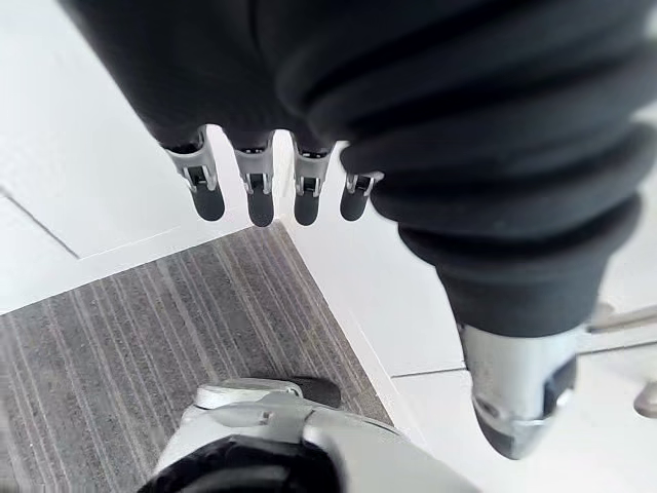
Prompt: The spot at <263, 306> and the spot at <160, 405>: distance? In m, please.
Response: 0.241 meters or so.

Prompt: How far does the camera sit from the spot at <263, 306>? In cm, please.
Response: Close to 63.8 centimeters.

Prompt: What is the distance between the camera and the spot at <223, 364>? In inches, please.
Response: Close to 23.0 inches.

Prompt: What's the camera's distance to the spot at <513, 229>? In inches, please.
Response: It's about 2.0 inches away.

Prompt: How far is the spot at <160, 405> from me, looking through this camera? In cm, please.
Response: Roughly 54.4 centimeters from the viewpoint.

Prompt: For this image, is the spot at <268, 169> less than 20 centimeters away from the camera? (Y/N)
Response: Y

